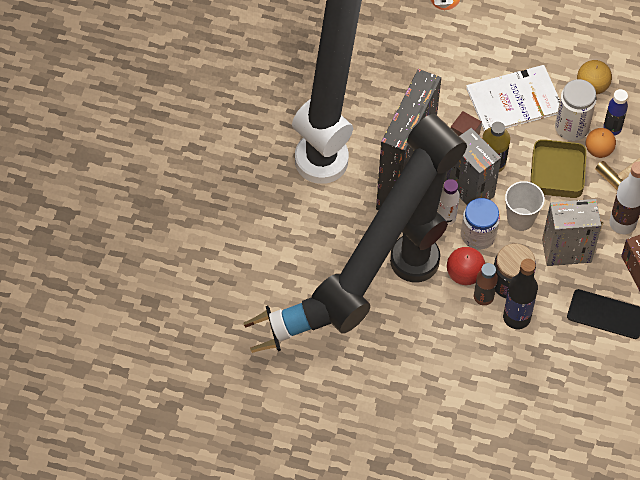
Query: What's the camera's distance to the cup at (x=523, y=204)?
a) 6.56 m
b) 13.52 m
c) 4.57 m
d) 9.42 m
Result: c
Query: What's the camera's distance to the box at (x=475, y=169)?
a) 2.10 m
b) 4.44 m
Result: b
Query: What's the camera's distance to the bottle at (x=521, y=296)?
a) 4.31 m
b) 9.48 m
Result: a
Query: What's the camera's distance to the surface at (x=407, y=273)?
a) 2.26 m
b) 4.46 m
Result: b
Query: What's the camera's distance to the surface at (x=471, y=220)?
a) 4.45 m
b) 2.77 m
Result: a
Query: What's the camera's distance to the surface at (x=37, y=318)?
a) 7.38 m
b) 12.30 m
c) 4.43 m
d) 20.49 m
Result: c
